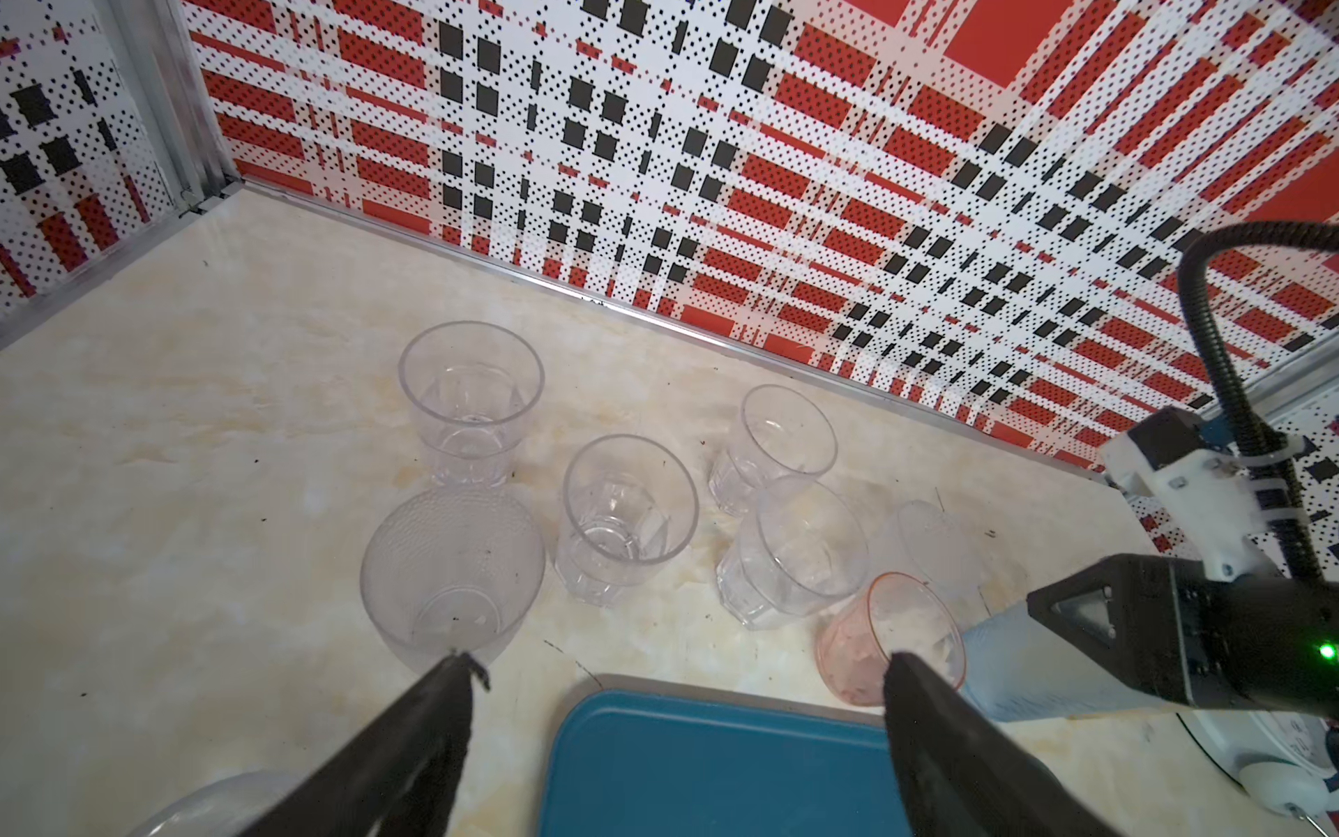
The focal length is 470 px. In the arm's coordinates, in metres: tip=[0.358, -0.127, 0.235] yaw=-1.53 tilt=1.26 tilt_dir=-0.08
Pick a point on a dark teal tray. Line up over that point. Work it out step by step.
Dark teal tray: pixel (657, 765)
Where the gripper would land: (527, 816)
Offset right in the image ≈ 0.070 m
Offset up in the image ≈ 0.024 m
Image right, in the arm's axes = (cos(yaw), sin(yaw)) = (cos(-1.53), sin(-1.53)) = (0.041, -0.999)
Image up, in the arm's axes = (-sin(yaw), cos(yaw)) = (0.999, 0.041)
Move = offset right × image right + offset up × image up = 0.070 × (0.041, -0.999) + 0.024 × (0.999, 0.041) = (0.027, -0.069) m
Goal = tip + move = (0.358, -0.127) + (0.027, -0.069) = (0.385, -0.196) m
Length of the move = √(0.027² + (-0.069)²) = 0.074 m
Lined up to begin with (within 0.02 m)? 0.074 ≥ 0.02, so no
